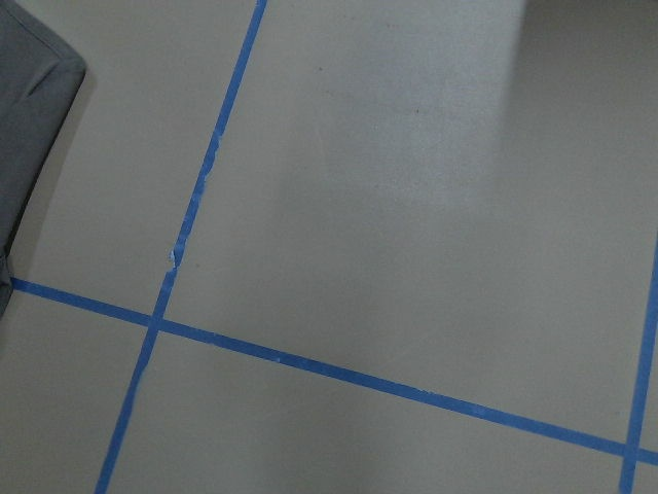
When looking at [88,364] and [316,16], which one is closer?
[88,364]

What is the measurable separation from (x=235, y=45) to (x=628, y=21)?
370 mm

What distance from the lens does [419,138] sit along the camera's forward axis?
431 millimetres

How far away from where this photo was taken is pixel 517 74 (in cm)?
43.7

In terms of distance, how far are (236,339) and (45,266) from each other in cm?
19.0

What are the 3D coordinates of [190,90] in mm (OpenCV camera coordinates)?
(-134, -149, 455)

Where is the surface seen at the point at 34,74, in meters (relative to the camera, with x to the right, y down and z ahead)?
(-0.292, -0.169, 0.468)

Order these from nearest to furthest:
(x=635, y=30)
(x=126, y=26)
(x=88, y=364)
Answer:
1. (x=88, y=364)
2. (x=635, y=30)
3. (x=126, y=26)

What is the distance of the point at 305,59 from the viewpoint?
0.453m

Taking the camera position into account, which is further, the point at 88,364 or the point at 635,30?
the point at 635,30

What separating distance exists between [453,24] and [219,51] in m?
0.226

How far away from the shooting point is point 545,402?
38.3cm

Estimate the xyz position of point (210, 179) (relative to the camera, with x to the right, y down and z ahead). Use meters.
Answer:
(-0.110, -0.060, 0.436)

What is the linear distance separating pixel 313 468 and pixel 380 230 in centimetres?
20.5

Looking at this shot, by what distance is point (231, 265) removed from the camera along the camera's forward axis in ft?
1.377

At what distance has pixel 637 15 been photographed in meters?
0.440

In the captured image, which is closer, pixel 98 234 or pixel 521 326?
pixel 521 326

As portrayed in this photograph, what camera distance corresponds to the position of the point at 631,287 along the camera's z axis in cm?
39.5

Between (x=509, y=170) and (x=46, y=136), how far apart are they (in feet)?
1.421

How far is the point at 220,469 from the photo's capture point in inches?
15.29

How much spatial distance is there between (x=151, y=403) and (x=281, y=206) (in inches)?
7.93

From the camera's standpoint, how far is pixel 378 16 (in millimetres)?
457

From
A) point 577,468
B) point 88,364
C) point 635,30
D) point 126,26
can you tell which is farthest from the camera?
point 126,26
